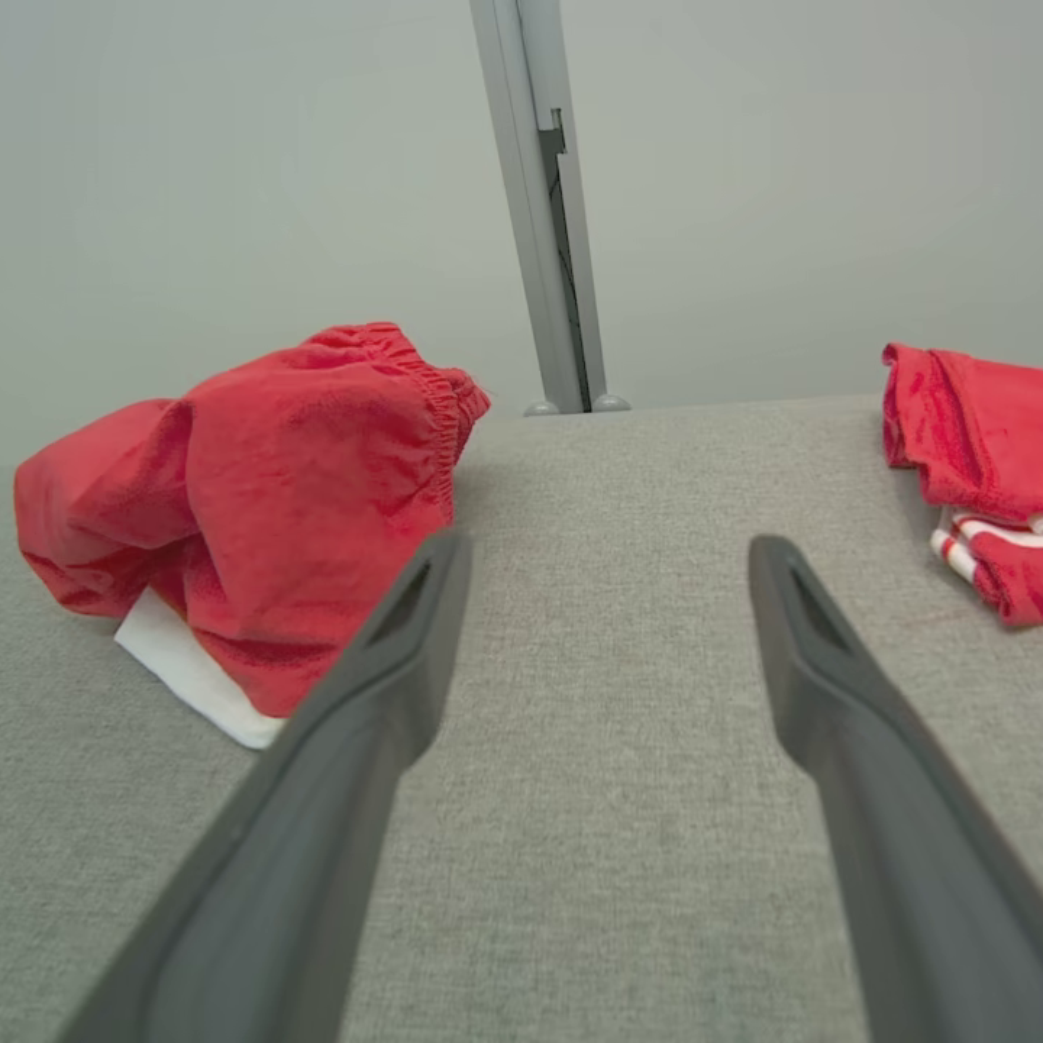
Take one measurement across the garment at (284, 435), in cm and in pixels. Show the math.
Real size ≈ 13.4 cm
Opposite edges: (154, 592), (379, 323)
Apparent size = √((379 - 154)² + (592 - 323)²) = 351 px
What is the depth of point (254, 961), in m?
0.053
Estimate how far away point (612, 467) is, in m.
0.350
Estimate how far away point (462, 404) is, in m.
0.295
